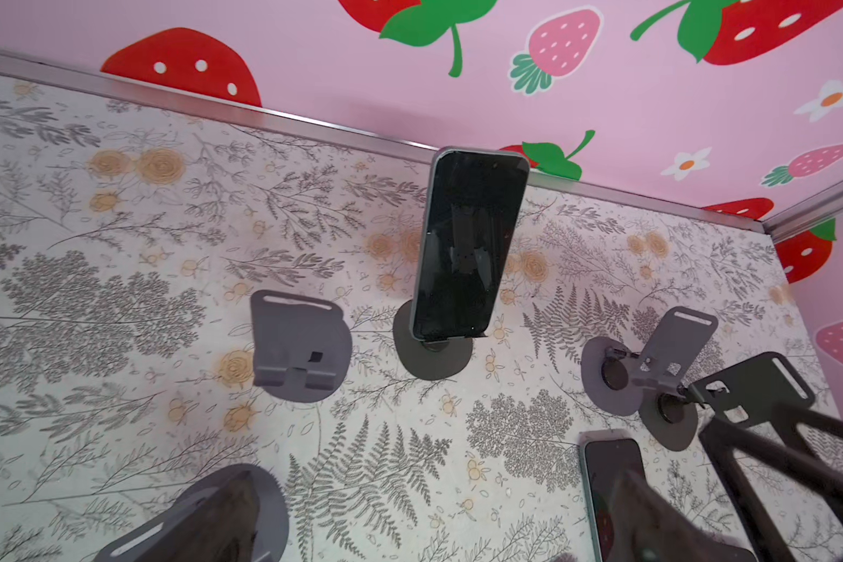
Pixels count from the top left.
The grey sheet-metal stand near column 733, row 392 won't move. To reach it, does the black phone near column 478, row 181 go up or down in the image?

down

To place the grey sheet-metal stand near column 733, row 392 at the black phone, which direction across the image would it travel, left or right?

left

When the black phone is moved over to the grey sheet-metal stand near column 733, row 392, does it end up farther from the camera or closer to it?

farther

